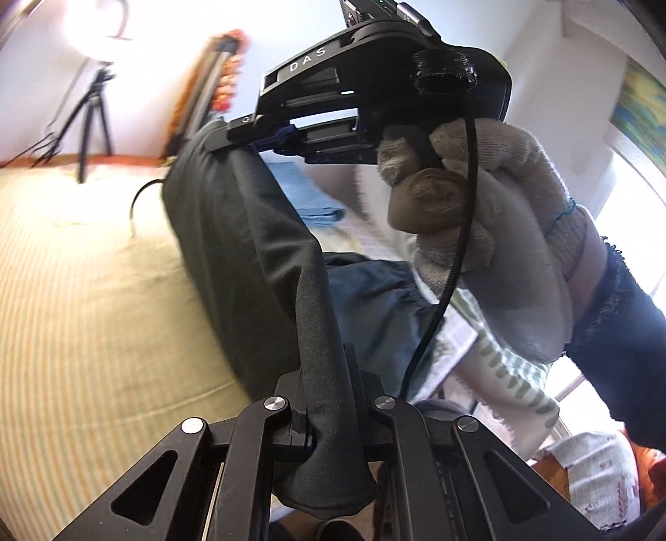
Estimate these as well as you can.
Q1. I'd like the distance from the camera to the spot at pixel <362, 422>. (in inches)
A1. Its depth is about 3.0in.

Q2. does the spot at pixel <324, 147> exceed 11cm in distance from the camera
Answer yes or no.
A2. Yes.

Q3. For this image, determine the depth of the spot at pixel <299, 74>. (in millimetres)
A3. It's roughly 101mm from the lens.

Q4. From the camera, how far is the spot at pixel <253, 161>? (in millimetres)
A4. I'd estimate 149mm.

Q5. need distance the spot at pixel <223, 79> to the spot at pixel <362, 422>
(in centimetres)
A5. Approximately 57.6cm.

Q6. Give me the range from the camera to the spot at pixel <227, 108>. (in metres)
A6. Somewhere near 0.444m.

